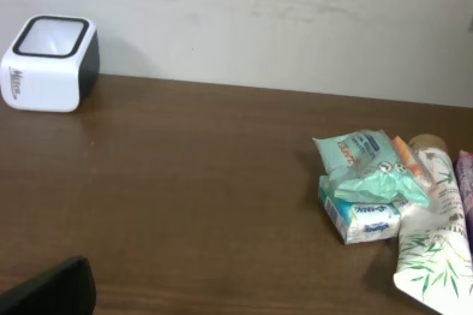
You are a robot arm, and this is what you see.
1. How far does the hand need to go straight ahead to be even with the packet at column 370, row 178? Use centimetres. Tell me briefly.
22.0 centimetres or so.
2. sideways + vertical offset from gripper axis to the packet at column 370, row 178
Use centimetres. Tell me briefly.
It's 7.2 centimetres to the right and 10.2 centimetres down.
